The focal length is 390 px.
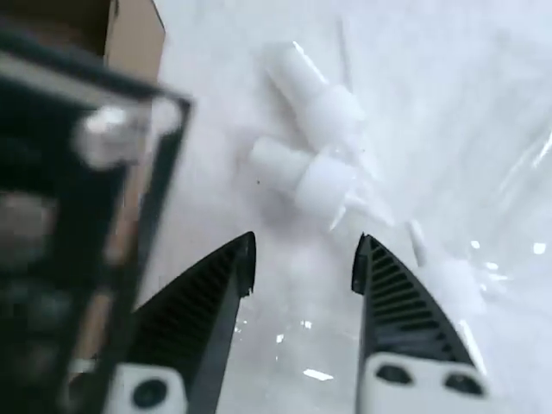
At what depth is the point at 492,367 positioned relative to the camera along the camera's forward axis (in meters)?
0.16

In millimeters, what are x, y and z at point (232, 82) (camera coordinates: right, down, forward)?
(-23, -55, 171)

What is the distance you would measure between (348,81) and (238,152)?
0.06 meters

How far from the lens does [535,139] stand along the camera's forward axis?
177 millimetres

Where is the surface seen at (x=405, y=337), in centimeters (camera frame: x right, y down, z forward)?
(2.9, 3.1, 9.3)

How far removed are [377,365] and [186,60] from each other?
0.476 feet

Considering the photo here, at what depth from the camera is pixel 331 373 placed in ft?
0.53

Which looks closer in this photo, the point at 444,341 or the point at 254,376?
the point at 444,341

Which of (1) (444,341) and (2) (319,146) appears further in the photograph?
(2) (319,146)

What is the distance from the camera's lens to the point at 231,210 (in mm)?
165

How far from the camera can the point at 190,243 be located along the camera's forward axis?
16.3 cm

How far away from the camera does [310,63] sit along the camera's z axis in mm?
172

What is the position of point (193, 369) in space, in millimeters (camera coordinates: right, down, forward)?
(-18, 32, 77)

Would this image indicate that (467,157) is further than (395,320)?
Yes

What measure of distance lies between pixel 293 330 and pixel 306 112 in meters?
0.09

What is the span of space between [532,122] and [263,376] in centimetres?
16.3

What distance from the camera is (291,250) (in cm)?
16.6

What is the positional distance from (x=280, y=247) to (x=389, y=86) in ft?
0.29

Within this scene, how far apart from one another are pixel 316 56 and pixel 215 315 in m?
0.13

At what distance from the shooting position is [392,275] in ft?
0.39

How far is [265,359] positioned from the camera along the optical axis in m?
0.16
